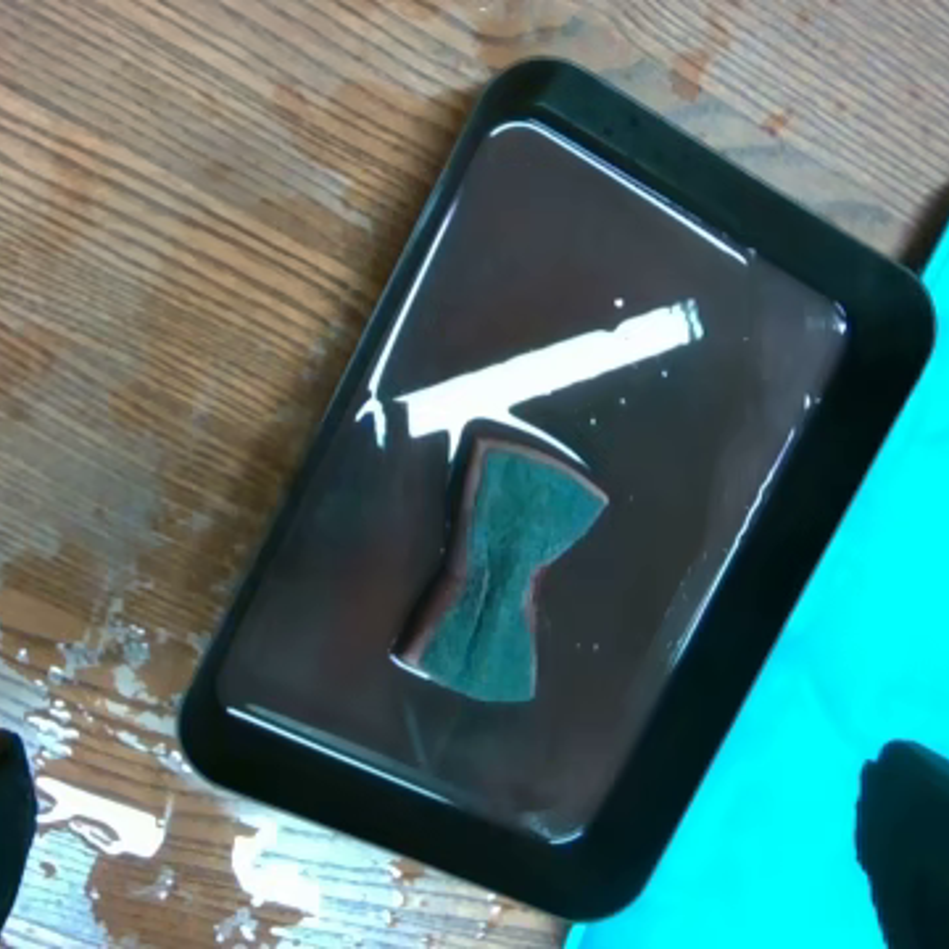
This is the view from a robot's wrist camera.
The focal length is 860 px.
**How much farther forward along the gripper's axis is the green scouring sponge than the fingertips?**
Roughly 201 millimetres

**For the green scouring sponge, what's the left/right correction for the gripper?**
30 millimetres right

